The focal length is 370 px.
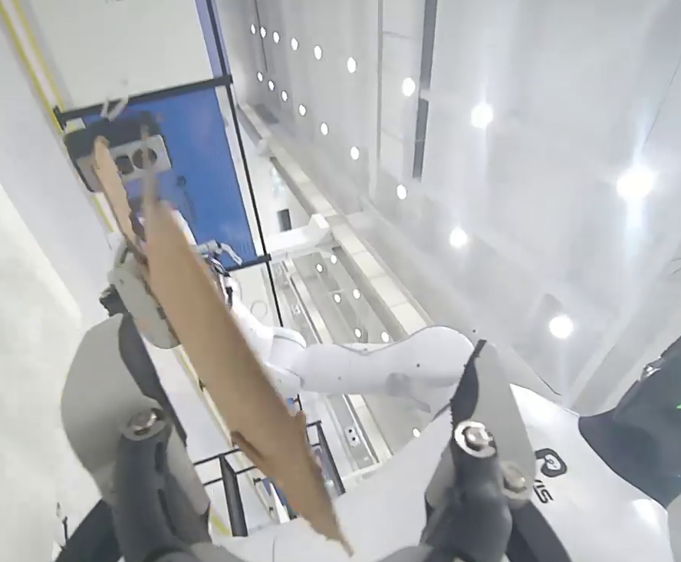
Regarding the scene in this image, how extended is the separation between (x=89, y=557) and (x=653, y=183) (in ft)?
14.497

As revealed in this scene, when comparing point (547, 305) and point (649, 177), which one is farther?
point (547, 305)

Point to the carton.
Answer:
(207, 331)

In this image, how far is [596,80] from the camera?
11.606 feet

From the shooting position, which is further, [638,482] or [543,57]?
[543,57]

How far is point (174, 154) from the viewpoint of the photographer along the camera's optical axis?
2.812 metres

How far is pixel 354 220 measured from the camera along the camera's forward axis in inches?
279.15

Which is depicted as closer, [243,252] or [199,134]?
[199,134]

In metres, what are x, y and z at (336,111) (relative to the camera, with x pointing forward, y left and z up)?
(6.812, 0.083, 2.922)

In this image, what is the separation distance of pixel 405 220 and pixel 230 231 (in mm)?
3532

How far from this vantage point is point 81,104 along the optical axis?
2422mm

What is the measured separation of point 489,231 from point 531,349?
62.80 inches

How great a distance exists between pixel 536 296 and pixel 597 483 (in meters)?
4.674

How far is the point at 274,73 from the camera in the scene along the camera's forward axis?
24.784 ft

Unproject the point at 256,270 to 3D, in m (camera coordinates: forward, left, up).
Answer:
(3.774, 0.860, 0.110)

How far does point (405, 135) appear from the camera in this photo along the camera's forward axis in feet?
18.676

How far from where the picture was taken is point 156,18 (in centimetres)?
233.2

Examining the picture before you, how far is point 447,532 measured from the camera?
0.065 meters
